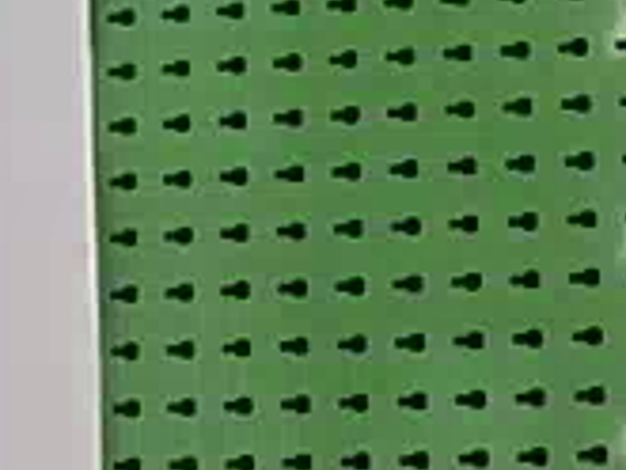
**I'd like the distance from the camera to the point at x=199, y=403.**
about 708 mm

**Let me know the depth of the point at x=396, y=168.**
about 707 mm

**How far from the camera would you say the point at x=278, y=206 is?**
about 717 mm

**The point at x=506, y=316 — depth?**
about 675 mm

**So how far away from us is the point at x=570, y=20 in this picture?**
about 695 mm

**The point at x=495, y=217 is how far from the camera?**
about 686 mm

